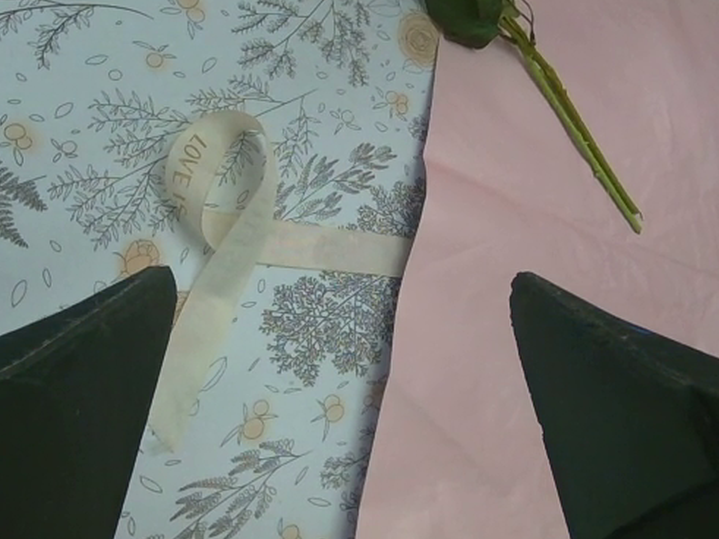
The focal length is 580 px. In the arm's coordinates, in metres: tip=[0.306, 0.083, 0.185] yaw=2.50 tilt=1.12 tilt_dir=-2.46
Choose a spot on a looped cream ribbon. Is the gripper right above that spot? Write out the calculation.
Looped cream ribbon: pixel (245, 238)
Going straight down, the gripper lands at: (197, 302)
Offset right in the picture ≈ 0.021 m
Offset up in the picture ≈ 0.034 m
Picture right, in the arm's axes = (cos(yaw), sin(yaw)) = (cos(2.50), sin(2.50)) = (-0.801, 0.598)
Picture up, in the arm's axes = (-sin(yaw), cos(yaw)) = (-0.598, -0.801)
Move = offset right × picture right + offset up × picture up = 0.021 × (-0.801, 0.598) + 0.034 × (-0.598, -0.801) = (-0.037, -0.015) m
Goal = tip + move = (0.306, 0.083) + (-0.037, -0.015) = (0.269, 0.068) m
Distance to move = √((-0.037)² + (-0.015)²) = 0.040 m
Lined up (within 0.02 m)? 0.040 ≥ 0.02, so no
